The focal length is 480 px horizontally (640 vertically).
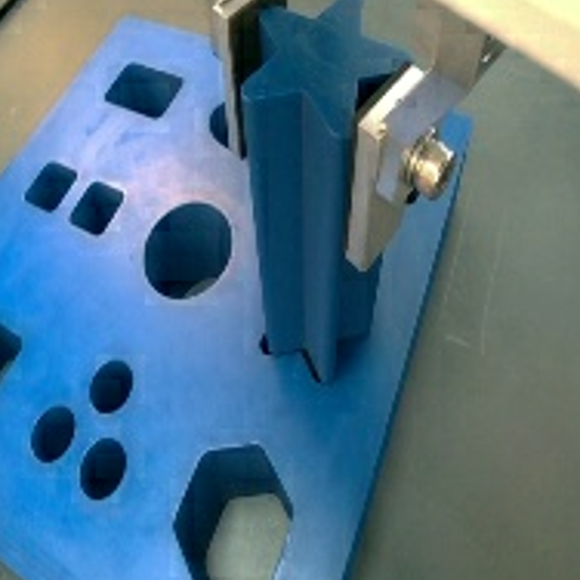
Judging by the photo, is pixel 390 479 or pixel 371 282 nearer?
pixel 371 282

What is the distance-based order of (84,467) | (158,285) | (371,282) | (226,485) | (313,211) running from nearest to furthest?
(313,211) → (371,282) → (84,467) → (226,485) → (158,285)

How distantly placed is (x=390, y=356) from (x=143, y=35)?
0.220m

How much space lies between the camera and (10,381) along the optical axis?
0.205m

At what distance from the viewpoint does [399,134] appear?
99 mm

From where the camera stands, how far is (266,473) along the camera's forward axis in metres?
0.204

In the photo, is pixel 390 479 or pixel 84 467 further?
pixel 390 479

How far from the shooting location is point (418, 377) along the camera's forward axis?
0.242m

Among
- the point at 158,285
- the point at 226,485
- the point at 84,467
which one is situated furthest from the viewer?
the point at 158,285

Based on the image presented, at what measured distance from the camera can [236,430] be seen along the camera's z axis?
18.7 cm

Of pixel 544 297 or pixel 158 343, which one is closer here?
pixel 158 343

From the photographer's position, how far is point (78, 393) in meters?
0.200

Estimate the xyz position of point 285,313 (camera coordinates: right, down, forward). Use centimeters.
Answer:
(-0.2, 0.6, 17.3)

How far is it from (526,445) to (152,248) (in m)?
0.191

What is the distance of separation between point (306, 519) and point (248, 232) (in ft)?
0.334

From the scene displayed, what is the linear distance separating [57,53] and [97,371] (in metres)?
0.270

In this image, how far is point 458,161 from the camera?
0.234m

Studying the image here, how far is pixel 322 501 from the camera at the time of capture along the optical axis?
17.4 cm

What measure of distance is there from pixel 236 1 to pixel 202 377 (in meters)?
0.113

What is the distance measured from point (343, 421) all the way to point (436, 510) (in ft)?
0.213

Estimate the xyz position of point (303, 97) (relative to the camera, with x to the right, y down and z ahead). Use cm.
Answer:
(0.3, -3.4, 11.4)

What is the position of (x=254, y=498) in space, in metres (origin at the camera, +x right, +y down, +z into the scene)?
(-0.016, 0.073, 0.224)

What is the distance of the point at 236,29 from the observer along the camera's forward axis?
0.412 ft
